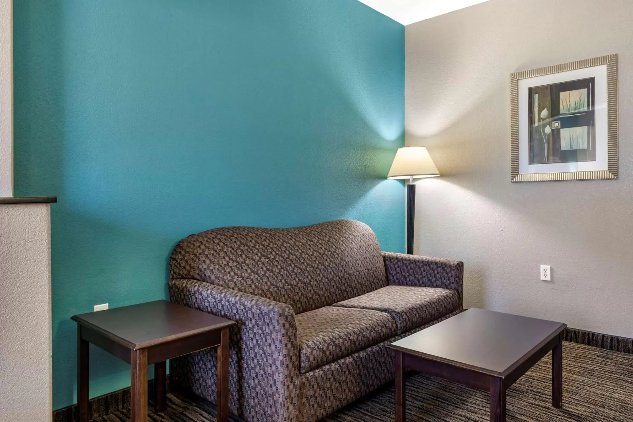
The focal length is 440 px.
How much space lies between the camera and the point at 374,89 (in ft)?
11.2

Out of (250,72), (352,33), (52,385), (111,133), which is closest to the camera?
(52,385)

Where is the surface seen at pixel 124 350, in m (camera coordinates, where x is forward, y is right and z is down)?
(1.50, -0.65, 0.47)

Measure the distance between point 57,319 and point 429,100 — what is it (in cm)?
295

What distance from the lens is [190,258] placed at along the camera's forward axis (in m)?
2.10

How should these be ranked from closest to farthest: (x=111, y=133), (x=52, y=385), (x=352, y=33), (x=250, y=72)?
(x=52, y=385) < (x=111, y=133) < (x=250, y=72) < (x=352, y=33)

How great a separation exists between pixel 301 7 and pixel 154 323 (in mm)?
2158

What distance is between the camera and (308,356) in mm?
1741

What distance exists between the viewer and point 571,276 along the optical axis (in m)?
2.91

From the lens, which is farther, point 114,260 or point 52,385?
point 114,260

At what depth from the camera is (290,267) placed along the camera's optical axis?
2391 millimetres

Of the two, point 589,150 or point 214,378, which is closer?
point 214,378

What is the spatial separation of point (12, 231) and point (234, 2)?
1.68 meters

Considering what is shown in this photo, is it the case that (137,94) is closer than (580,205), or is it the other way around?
(137,94)

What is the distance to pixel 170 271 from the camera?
2.15 metres

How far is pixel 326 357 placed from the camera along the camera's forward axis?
182cm

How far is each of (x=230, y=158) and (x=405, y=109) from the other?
6.07 feet

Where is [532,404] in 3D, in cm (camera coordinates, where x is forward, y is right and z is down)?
(203, 99, 89)

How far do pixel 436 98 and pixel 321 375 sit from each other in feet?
8.23

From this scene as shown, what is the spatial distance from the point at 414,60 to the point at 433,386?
8.41 feet

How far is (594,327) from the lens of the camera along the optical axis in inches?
112

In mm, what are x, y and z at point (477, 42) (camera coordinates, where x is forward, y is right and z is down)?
(3309, 1199, -1257)

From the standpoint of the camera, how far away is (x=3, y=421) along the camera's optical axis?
4.60 feet
